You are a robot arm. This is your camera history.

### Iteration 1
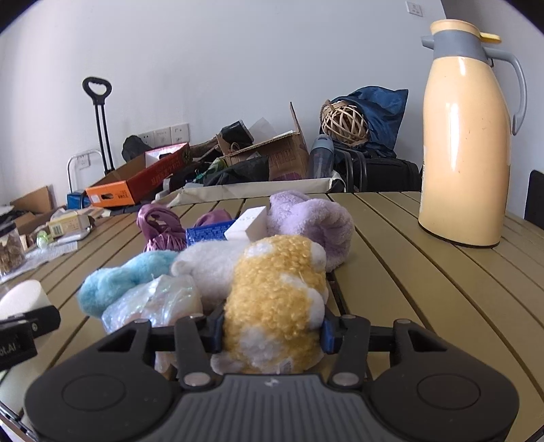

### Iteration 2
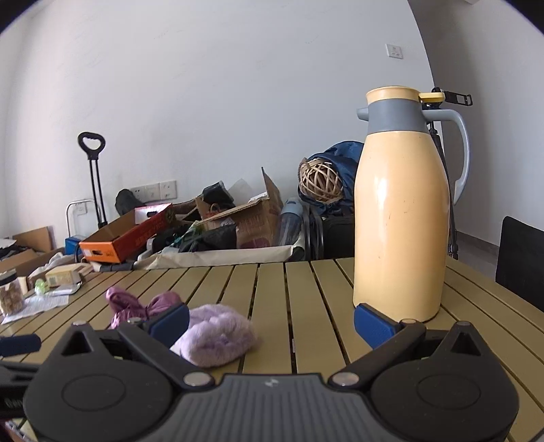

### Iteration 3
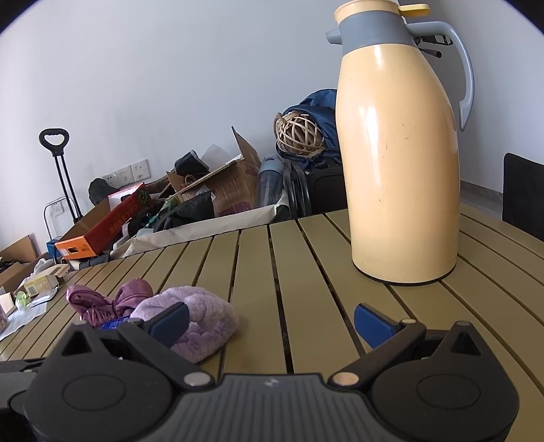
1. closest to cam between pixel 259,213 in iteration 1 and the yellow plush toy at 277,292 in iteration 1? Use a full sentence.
Weighing pixel 259,213 in iteration 1 against the yellow plush toy at 277,292 in iteration 1 for camera distance, the nearer is the yellow plush toy at 277,292 in iteration 1.
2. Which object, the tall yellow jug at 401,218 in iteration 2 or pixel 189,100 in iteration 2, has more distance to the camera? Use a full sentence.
Out of the tall yellow jug at 401,218 in iteration 2 and pixel 189,100 in iteration 2, the one further from the camera is pixel 189,100 in iteration 2.
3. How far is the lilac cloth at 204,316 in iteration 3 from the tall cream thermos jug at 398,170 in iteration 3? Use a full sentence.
The lilac cloth at 204,316 in iteration 3 and the tall cream thermos jug at 398,170 in iteration 3 sit about 0.213 metres from each other.
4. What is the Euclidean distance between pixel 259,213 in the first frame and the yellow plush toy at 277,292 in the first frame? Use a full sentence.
The 3D distance between pixel 259,213 in the first frame and the yellow plush toy at 277,292 in the first frame comes to 0.110 metres.
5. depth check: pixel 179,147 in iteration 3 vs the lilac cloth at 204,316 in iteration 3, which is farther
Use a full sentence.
Depth comparison of pixel 179,147 in iteration 3 and the lilac cloth at 204,316 in iteration 3: the farther is pixel 179,147 in iteration 3.
